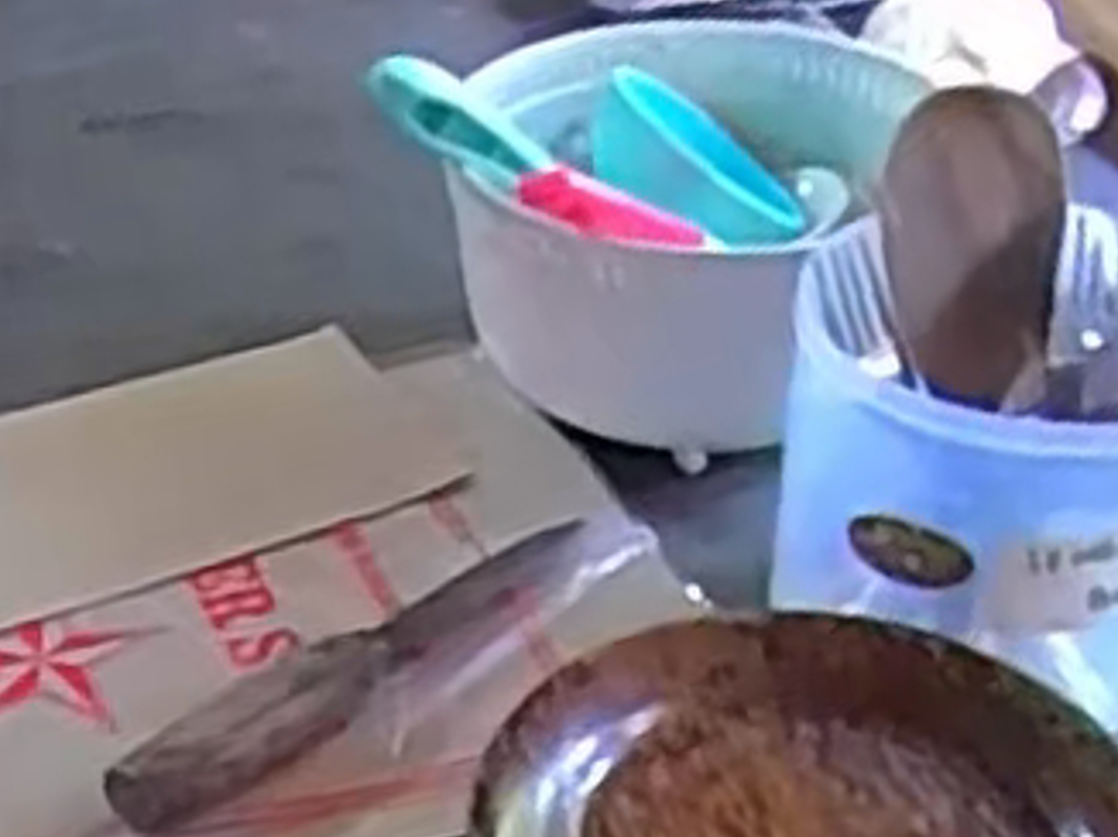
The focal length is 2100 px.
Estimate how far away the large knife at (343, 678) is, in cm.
72.0
